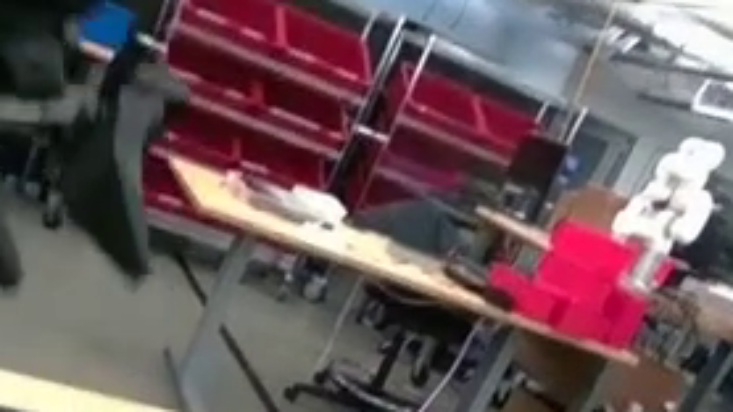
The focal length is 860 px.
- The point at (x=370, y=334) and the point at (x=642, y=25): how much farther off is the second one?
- Estimated 4.2 feet.
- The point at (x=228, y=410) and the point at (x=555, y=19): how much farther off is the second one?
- Estimated 8.6 feet.
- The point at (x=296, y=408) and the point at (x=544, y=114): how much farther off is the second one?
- Estimated 7.3 feet.
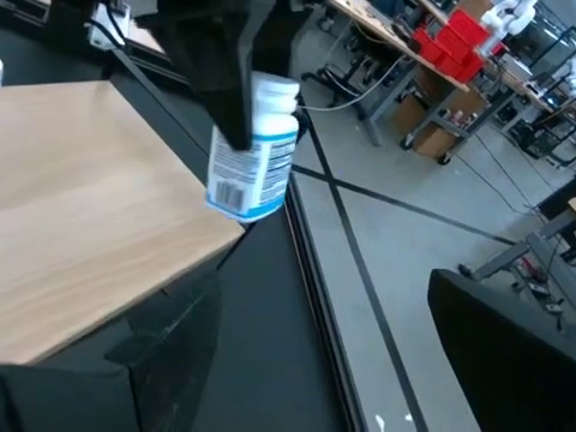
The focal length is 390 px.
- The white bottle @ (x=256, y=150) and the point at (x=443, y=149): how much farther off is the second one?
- Estimated 11.4 feet.
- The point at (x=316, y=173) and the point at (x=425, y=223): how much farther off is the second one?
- Estimated 1.2 feet.
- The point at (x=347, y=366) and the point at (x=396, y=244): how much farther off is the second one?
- Estimated 6.4 feet.
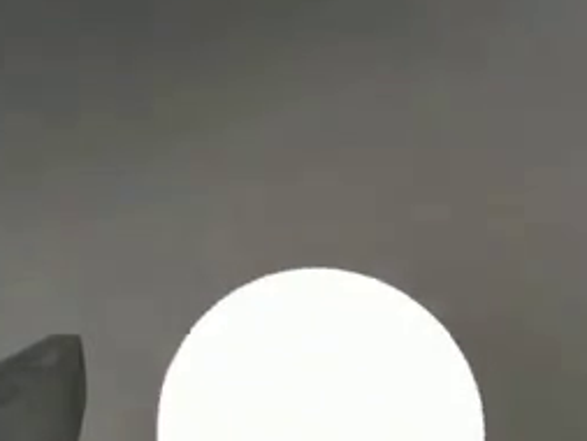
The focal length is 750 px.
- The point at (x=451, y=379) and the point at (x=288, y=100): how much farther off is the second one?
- Estimated 0.3 feet.
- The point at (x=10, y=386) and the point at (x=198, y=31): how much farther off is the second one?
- Estimated 0.3 feet.
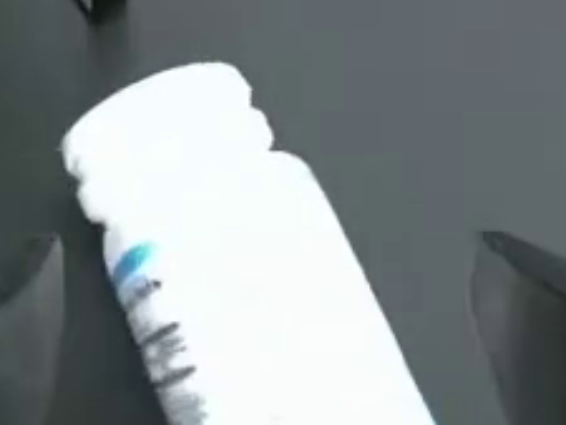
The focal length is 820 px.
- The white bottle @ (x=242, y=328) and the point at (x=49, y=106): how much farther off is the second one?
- Estimated 0.2 feet.
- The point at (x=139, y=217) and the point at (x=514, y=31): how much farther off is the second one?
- Estimated 0.3 feet.
